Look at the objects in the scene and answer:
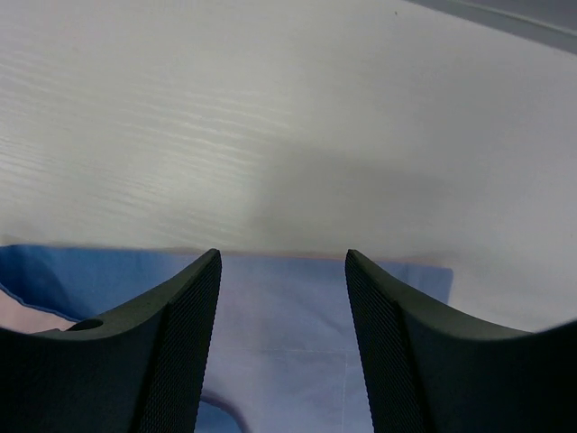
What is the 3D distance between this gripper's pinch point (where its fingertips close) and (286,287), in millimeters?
34

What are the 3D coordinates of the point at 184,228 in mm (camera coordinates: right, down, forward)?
(-53, 5, 179)

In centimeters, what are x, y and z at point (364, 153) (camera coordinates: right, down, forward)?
(3.6, -3.1, 17.1)

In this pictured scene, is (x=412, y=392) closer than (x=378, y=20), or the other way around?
(x=412, y=392)

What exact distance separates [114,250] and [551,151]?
22.1 centimetres

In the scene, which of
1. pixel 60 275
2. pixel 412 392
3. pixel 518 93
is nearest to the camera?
pixel 412 392

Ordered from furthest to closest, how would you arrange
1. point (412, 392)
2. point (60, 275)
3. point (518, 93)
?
1. point (60, 275)
2. point (518, 93)
3. point (412, 392)

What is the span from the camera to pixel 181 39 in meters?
0.170

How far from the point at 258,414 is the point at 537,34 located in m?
0.231

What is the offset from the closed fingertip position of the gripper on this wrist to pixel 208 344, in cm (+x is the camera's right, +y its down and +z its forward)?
(-2.6, 2.7, -2.1)

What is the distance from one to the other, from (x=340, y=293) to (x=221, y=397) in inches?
3.34

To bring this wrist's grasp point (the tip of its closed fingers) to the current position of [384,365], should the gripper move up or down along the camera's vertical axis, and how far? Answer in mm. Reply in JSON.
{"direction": "down", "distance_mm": 22}

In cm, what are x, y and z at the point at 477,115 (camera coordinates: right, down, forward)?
(8.9, -4.9, 16.6)

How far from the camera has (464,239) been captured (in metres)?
0.172

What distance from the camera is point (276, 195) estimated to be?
17.5 centimetres

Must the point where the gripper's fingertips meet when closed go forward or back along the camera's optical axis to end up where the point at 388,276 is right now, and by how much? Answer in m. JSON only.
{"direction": "back", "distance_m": 0.033}

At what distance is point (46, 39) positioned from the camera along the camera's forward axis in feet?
0.571

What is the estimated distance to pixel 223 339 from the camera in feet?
0.604

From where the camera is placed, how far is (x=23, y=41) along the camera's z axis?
0.574ft

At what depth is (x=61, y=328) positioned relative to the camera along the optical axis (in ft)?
0.600

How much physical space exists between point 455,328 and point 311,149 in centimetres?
11.6

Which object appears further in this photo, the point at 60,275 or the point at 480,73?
the point at 60,275

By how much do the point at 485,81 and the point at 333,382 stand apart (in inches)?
6.52

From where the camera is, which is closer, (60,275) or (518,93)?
(518,93)

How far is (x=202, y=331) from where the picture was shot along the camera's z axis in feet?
0.387

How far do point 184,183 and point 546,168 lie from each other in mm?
176

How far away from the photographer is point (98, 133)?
17.7cm
